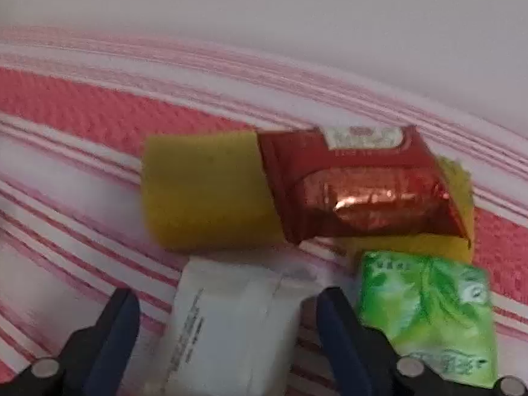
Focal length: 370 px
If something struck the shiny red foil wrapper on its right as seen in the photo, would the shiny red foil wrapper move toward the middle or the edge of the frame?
The middle.
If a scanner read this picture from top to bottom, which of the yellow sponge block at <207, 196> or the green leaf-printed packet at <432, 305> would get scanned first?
The yellow sponge block.
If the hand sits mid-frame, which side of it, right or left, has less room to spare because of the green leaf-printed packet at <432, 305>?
Right.
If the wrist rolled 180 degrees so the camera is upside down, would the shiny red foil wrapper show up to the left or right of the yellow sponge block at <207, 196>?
Left.
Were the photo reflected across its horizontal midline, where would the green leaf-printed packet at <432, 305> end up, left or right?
Right.
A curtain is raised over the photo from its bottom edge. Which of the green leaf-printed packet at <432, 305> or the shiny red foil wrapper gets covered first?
The green leaf-printed packet.
